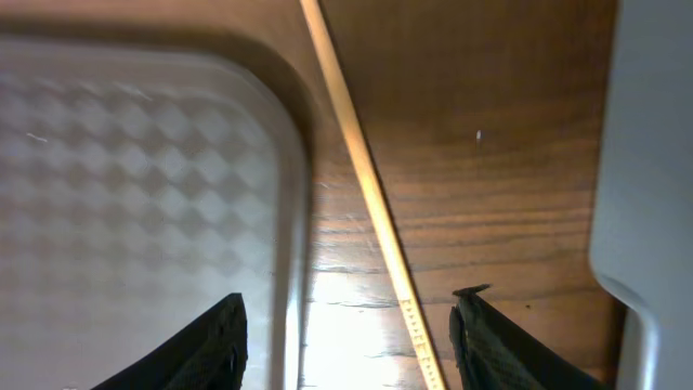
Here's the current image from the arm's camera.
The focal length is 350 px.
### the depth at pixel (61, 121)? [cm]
approximately 15.3 cm

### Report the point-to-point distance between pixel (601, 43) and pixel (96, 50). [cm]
approximately 20.8 cm

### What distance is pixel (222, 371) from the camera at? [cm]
approximately 8.3 cm

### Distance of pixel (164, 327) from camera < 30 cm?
yes

